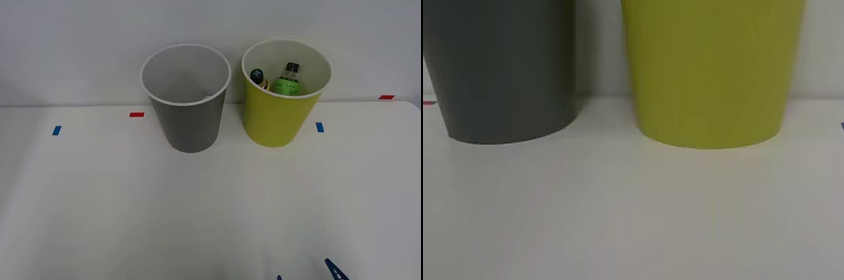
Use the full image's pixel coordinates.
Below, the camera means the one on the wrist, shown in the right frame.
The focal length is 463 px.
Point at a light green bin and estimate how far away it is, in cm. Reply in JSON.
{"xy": [714, 13], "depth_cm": 39.3}
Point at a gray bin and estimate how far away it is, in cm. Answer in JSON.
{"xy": [491, 25], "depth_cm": 44.5}
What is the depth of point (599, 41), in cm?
61.5
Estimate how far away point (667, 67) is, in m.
0.434
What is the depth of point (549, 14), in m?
0.468
